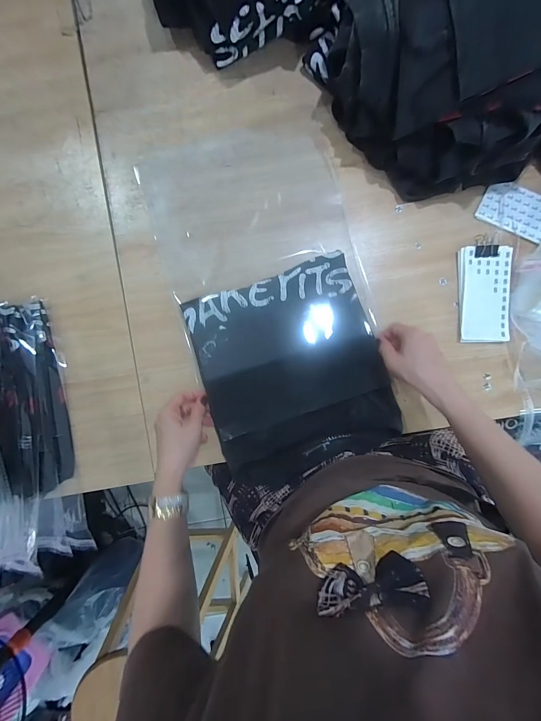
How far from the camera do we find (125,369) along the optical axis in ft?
1.57

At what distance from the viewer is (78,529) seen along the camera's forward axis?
0.47m

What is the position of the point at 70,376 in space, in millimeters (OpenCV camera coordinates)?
(-325, 27, 476)

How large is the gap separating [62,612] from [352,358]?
128.7cm

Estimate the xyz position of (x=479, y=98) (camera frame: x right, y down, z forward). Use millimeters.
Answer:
(242, -305, 340)

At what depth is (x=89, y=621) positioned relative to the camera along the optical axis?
3.195ft

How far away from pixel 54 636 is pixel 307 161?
58.42 inches

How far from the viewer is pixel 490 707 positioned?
140mm

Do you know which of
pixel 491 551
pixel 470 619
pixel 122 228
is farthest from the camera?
pixel 122 228

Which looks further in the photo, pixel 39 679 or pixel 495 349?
pixel 39 679

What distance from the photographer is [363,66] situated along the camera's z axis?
0.36m

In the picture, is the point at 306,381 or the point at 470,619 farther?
the point at 306,381

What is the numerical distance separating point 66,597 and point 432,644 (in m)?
1.37

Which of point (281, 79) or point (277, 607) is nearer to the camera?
point (277, 607)

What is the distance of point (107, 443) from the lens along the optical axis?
469 millimetres

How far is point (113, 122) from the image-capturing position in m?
0.48

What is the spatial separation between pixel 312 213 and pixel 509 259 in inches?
11.97

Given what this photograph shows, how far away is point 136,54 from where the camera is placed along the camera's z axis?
1.539 ft

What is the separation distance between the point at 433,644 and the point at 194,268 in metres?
0.48

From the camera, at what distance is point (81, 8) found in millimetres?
472

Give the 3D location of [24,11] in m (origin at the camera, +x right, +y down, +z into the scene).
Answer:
(-0.397, -0.565, 0.474)

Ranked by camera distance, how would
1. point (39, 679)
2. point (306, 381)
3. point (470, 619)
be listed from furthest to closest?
point (39, 679) → point (306, 381) → point (470, 619)

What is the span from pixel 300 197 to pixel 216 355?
0.29 meters
